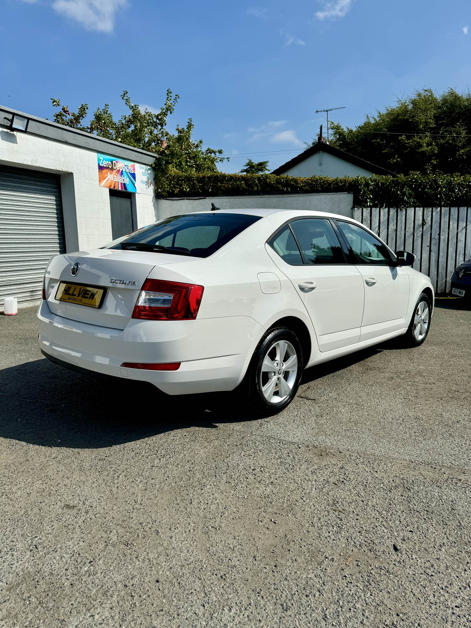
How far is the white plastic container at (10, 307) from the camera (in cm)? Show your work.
Edges: (10, 296), (10, 315)
Real size ≈ 32.6 cm
Size in pixels = 315 - 296 = 19 px
Focal length ≈ 470 px
Depth = focal length * real size / size in pixels = 470 * 32.6 / 19 = 806.4 cm
